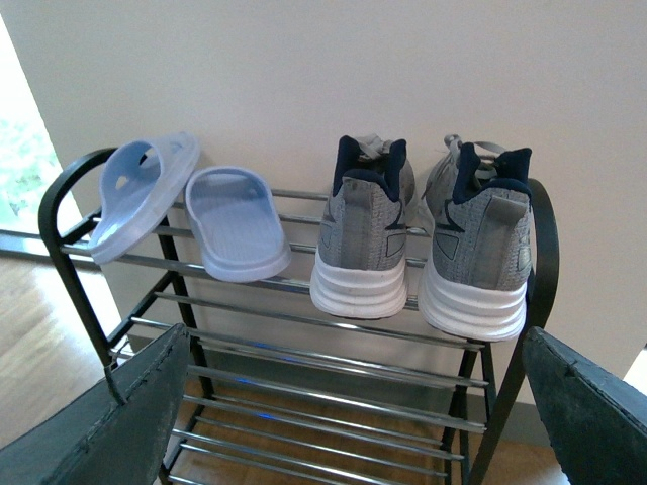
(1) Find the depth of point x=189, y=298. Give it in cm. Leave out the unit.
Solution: 67.1
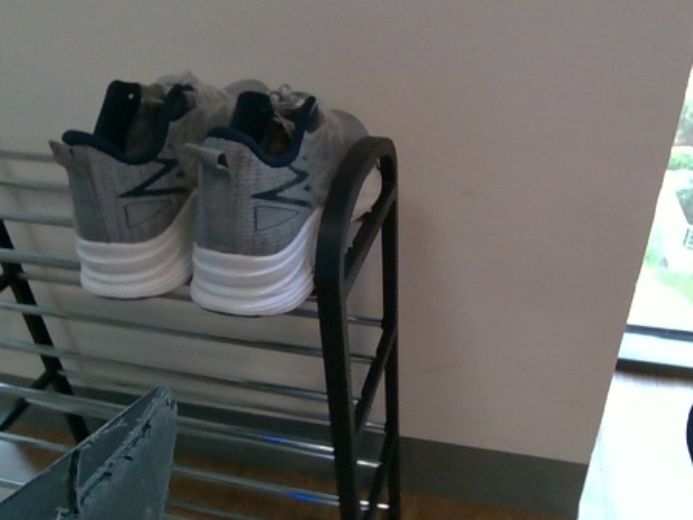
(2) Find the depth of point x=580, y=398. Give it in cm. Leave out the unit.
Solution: 76.5
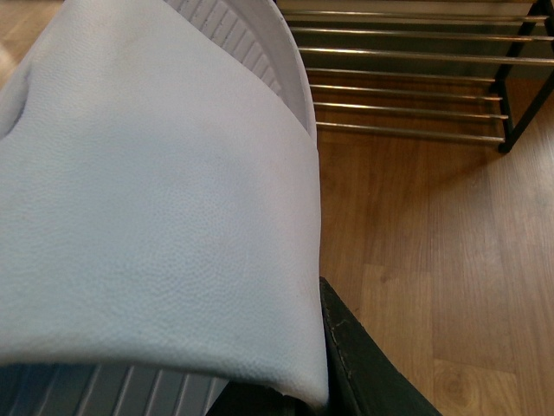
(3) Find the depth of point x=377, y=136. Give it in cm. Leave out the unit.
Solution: 69.3
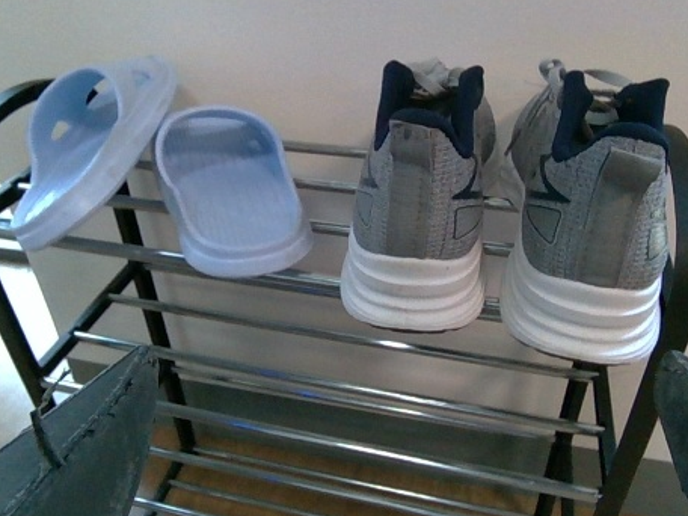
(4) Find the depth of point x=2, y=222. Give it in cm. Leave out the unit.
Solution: 48.6
